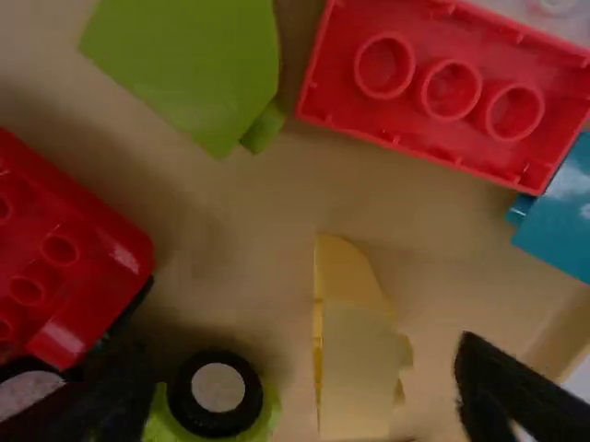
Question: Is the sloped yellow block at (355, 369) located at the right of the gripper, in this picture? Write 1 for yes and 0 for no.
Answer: 1

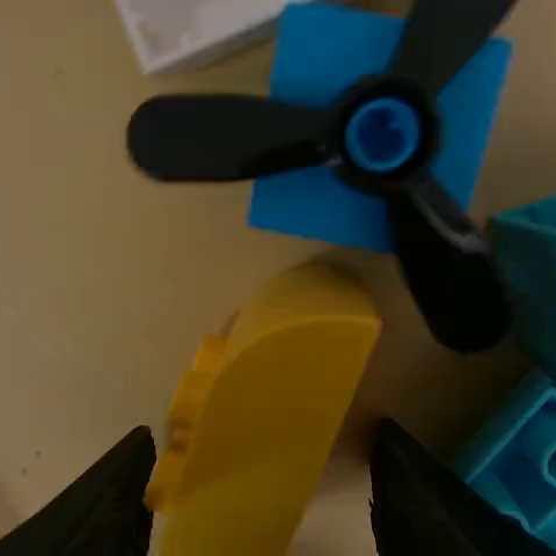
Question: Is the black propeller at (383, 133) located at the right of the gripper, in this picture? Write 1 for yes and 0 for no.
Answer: 1

